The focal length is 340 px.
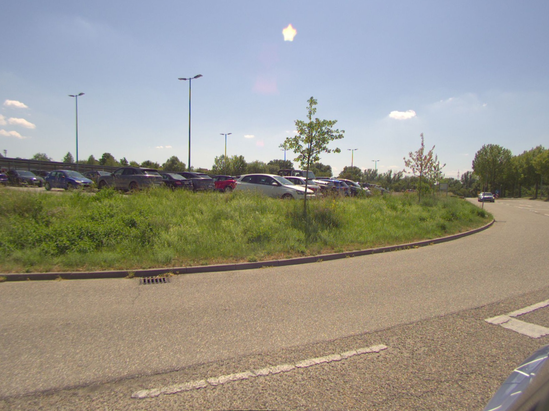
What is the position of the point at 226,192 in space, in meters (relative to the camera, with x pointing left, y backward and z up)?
(1.83, -12.95, 0.48)

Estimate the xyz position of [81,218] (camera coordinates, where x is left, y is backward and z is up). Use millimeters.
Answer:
(4672, -7959, -301)

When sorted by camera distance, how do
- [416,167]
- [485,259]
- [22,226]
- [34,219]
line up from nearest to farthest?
1. [22,226]
2. [34,219]
3. [485,259]
4. [416,167]

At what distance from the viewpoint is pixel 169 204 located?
9788 millimetres

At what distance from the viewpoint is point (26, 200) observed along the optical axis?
7.72 meters

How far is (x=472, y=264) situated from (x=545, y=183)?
74965 millimetres

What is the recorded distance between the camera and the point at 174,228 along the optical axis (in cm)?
809

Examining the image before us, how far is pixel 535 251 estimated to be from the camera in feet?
32.1

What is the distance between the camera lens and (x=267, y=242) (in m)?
8.22

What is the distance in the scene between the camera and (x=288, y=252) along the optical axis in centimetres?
796

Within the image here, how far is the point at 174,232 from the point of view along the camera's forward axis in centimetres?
801

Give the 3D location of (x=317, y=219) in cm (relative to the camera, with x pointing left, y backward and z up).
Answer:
(-131, -1058, -42)

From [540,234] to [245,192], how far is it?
36.8ft

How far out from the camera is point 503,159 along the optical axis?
70896 mm

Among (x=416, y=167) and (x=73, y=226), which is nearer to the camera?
(x=73, y=226)

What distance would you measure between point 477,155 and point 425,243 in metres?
76.0

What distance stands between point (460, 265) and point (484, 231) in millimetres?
8088

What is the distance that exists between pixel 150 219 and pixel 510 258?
8.79 metres

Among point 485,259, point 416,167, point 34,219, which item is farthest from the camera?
point 416,167

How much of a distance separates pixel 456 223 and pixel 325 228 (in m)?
7.05

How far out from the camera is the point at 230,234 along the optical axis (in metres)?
8.45

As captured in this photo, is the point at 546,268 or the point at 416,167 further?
the point at 416,167

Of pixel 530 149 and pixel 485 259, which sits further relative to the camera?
pixel 530 149
